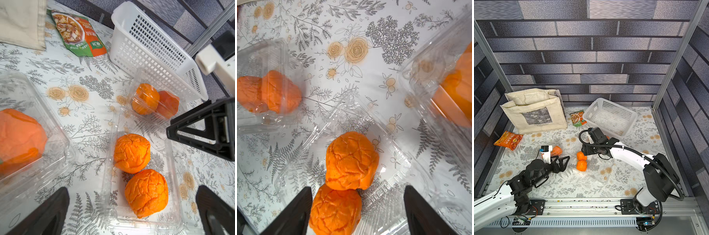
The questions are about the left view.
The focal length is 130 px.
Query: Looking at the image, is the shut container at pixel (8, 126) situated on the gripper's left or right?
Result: Left
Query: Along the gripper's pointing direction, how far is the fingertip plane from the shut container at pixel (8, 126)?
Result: ~2.2in
